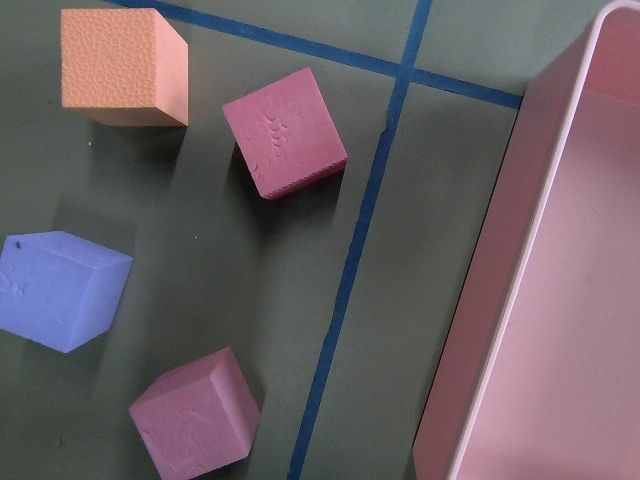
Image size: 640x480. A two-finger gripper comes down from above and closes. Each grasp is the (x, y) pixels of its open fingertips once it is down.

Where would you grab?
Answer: [[235, 165], [344, 116]]

